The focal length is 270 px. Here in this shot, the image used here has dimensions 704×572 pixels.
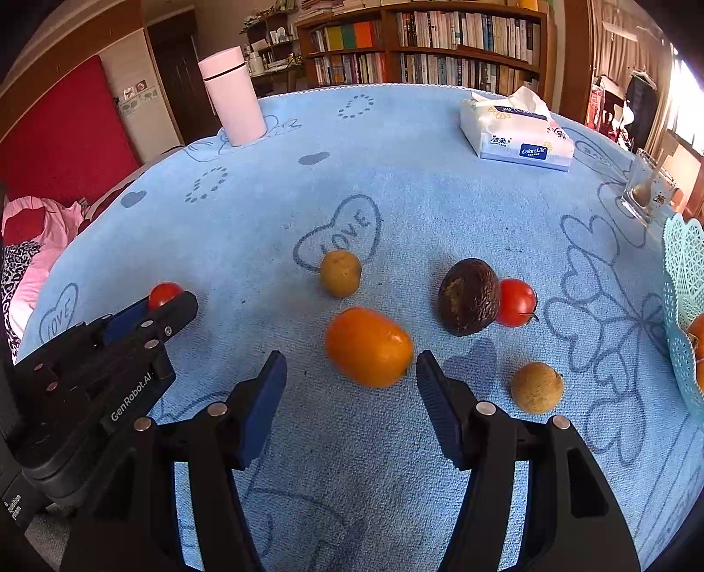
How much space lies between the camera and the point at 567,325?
0.126m

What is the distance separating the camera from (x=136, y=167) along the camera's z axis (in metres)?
2.152

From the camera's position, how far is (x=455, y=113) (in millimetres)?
302

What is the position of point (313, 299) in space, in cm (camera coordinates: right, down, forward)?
(-2.2, 0.7, 16.4)

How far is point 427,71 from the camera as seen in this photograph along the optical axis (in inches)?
39.61

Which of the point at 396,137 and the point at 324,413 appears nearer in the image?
the point at 324,413

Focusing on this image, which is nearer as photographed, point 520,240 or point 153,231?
point 520,240

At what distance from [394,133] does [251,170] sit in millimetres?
174

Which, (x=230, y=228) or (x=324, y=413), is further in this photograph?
(x=230, y=228)

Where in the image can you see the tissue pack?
[517, 132]

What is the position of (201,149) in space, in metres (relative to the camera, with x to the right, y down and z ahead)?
(-0.224, -0.211, 0.329)

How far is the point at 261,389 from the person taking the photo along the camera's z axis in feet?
0.285

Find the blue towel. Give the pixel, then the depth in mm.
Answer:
(396, 210), 202 mm

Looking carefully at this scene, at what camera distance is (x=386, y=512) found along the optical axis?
9.0cm

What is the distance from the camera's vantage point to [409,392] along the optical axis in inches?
4.88

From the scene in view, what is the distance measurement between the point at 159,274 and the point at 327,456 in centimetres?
19.9

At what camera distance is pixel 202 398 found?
0.433 feet

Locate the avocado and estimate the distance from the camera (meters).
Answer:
[469, 296], 0.123 meters

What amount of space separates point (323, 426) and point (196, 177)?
1.031 feet

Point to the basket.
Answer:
[684,264]

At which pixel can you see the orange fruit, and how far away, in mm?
(369,346), 112 mm

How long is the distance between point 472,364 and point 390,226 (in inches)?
4.46
